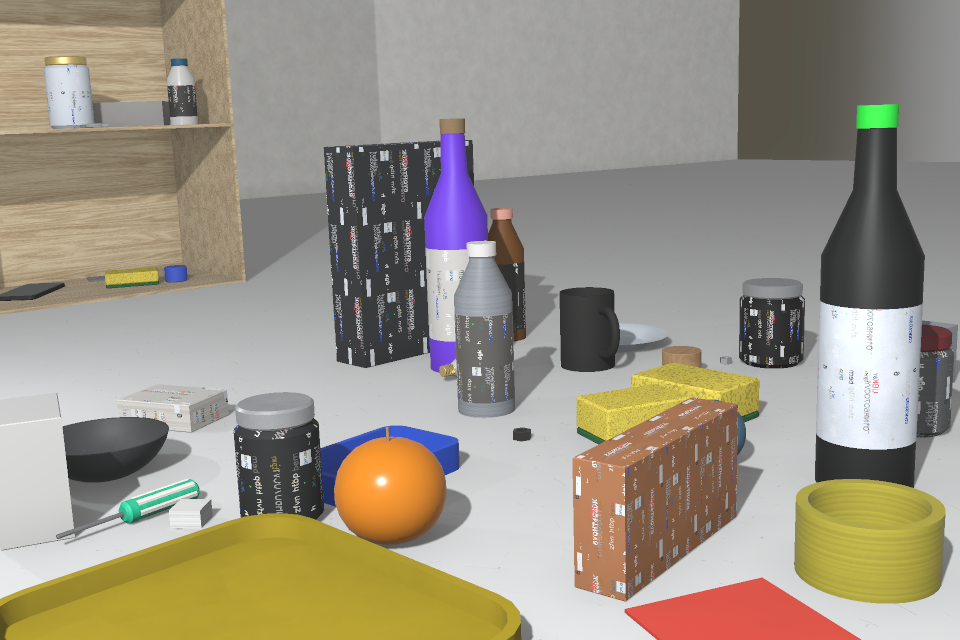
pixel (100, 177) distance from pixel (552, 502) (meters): 1.61
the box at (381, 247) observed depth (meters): 1.30
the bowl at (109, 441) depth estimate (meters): 0.98
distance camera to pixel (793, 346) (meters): 1.23
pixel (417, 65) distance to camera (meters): 4.78
